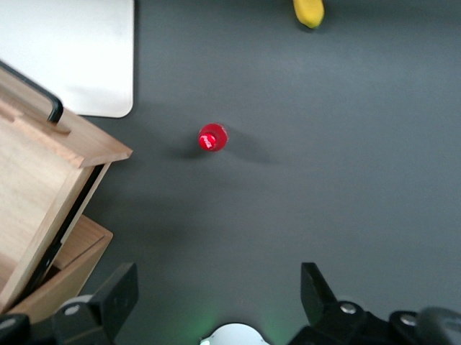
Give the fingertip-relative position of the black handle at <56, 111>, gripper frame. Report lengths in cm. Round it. left by 22, up by 11, forward by 22
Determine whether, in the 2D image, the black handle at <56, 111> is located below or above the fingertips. above
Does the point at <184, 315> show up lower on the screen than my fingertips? yes
